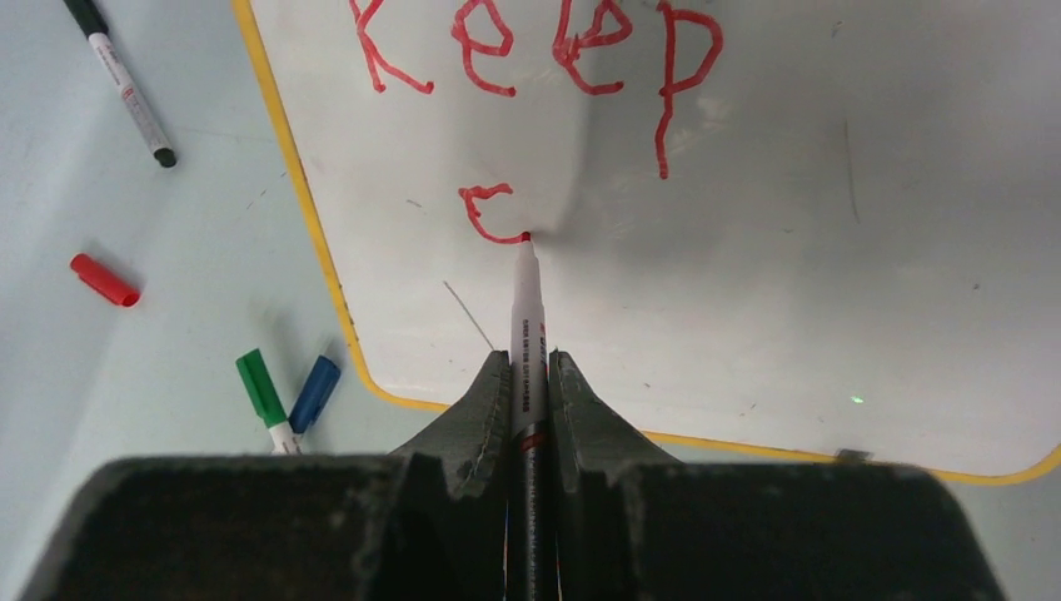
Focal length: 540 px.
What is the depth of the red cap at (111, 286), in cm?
32.7
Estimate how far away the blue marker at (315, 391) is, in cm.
27.7
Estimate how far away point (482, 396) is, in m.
0.107
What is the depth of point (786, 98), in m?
0.145
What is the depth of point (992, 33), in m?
0.128
